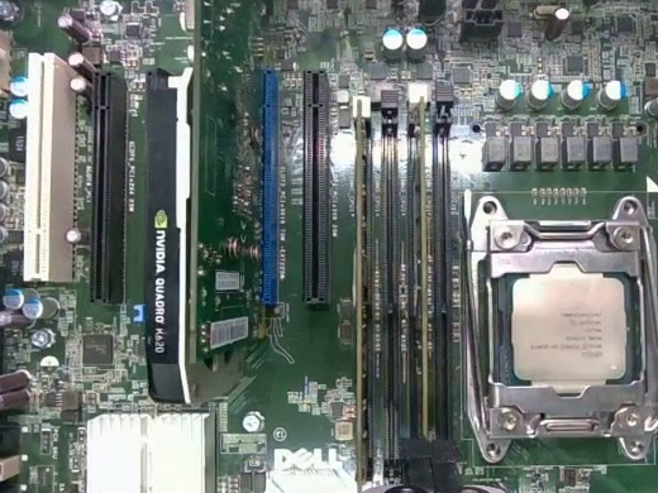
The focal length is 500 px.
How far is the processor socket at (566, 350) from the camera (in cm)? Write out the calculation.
Physical size ≈ 8.3 cm
Edge pixels: (566, 220), (566, 436)
Size in the image = 436 − 220 = 216 px
Depth = focal length × physical size ÷ size in the image = 500 × 8.3 ÷ 216 = 19.2 cm
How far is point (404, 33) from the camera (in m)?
0.201
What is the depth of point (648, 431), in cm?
18.9
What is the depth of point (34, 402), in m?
0.194
